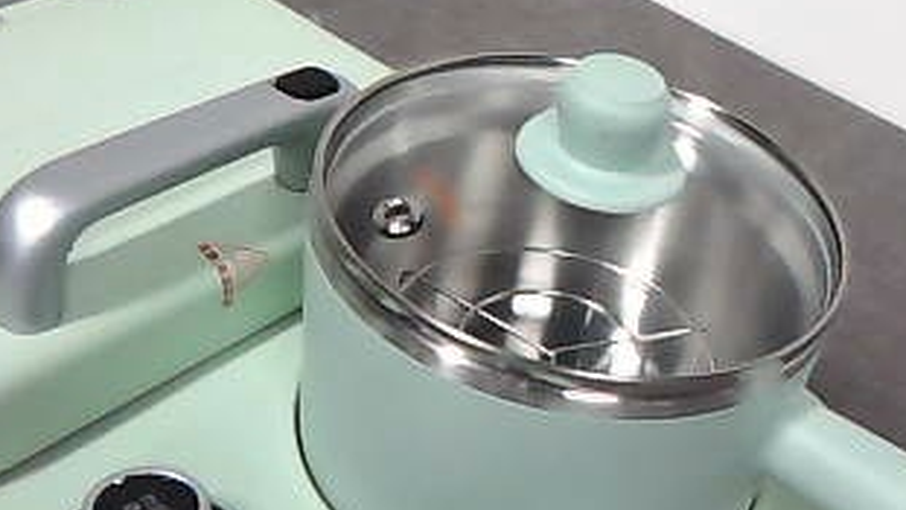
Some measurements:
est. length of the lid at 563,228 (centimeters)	15.6
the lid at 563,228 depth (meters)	0.404
